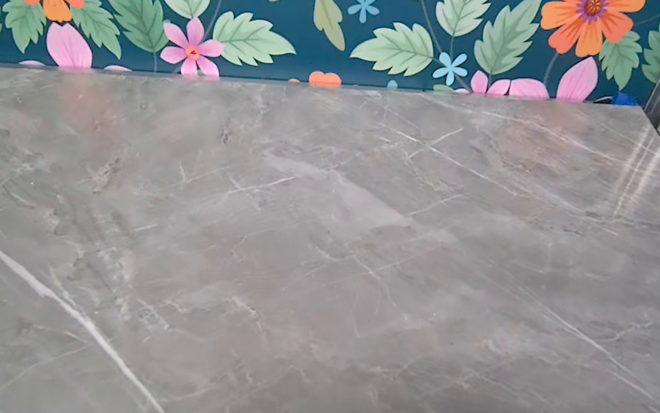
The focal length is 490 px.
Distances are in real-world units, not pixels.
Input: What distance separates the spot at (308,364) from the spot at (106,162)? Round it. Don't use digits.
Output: twenty-three centimetres
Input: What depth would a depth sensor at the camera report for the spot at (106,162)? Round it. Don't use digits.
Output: thirty-eight centimetres
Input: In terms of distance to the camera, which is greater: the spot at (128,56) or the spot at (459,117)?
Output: the spot at (128,56)
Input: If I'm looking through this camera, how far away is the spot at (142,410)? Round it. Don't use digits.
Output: twenty-five centimetres
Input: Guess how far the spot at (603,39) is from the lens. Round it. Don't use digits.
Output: forty-five centimetres
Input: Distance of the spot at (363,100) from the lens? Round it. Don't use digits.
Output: forty-five centimetres
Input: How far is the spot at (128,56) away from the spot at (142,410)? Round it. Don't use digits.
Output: thirty-six centimetres
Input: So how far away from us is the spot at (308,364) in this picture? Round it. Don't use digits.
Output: twenty-six centimetres
